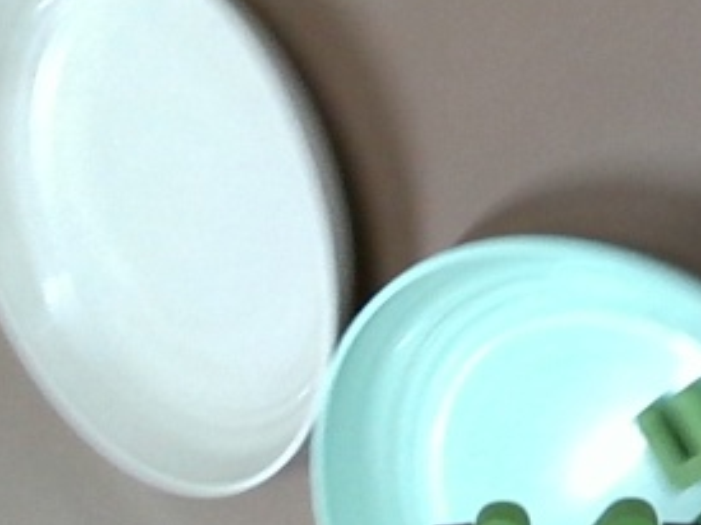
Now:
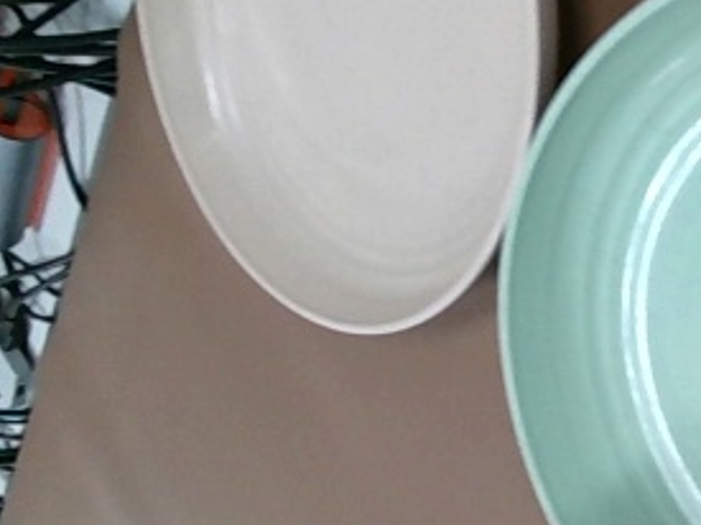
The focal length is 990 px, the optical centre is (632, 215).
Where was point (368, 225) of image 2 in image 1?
[196, 388]
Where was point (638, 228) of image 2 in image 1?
[427, 414]
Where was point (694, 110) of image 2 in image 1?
[464, 333]
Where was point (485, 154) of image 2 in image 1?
[297, 339]
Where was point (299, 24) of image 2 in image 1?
[121, 211]
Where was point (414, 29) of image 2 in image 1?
[228, 231]
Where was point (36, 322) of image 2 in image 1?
out of view
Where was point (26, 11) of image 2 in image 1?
out of view
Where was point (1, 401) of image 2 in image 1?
out of view
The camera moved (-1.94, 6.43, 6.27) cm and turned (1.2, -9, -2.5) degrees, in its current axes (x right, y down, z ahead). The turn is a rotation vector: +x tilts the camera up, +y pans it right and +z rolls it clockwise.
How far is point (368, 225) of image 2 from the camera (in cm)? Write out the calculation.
Match in image 1: (196, 388)
Lens distortion: small
Without the rotation = (196, 388) rotated by (-1.2, 9, 2.5) degrees = (363, 385)
Shift in y = 385 - 225 = 160 px
Pixels from centre = 385 - 215 = 170 px
Depth = (focal length × move down - pixels from centre × move ahead) / shift = (990 × 6.43 - 170 × 6.27) / 160 = (6365.7 - 1065.9) / 160 = 5299.8 / 160 = 33.1 cm
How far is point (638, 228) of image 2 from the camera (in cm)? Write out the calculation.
Match in image 1: (427, 414)
Lens distortion: small
Without the rotation = (427, 414) rotated by (-1.2, 9, 2.5) degrees = (576, 426)
Shift in y = 426 - 228 = 198 px
Pixels from centre = 426 - 215 = 211 px
Depth = (focal length × move down - pixels from centre × move ahead) / shift = (990 × 6.43 - 211 × 6.27) / 198 = (6365.7 - 1322.97) / 198 = 5042.73 / 198 = 25.5 cm
